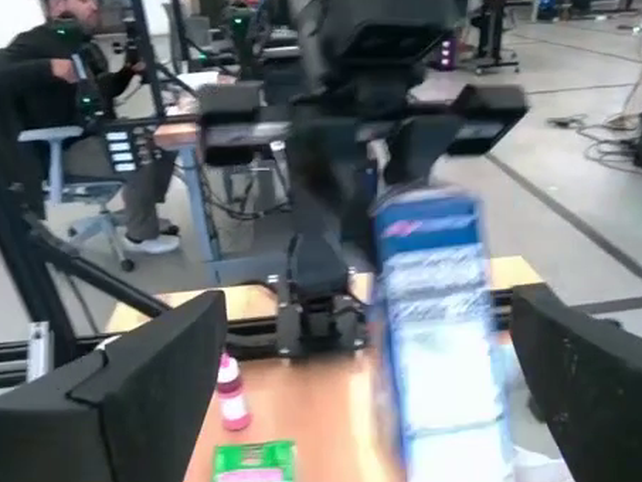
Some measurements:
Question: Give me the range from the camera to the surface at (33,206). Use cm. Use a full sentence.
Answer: The range from the camera to the surface at (33,206) is 232.4 cm.

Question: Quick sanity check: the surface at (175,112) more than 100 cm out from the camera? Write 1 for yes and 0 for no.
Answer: 1

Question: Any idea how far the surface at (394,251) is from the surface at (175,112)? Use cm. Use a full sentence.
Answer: The vector from the surface at (394,251) to the surface at (175,112) has a length of 195.6 cm.

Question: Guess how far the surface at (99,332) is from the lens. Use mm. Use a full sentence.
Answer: Measured from the camera, the surface at (99,332) is 772 mm away.

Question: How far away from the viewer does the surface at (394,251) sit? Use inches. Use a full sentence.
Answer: Measured from the camera, the surface at (394,251) is 6.7 in away.

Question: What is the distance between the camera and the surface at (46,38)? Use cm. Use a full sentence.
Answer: The surface at (46,38) appears at a camera distance of 180.7 cm.

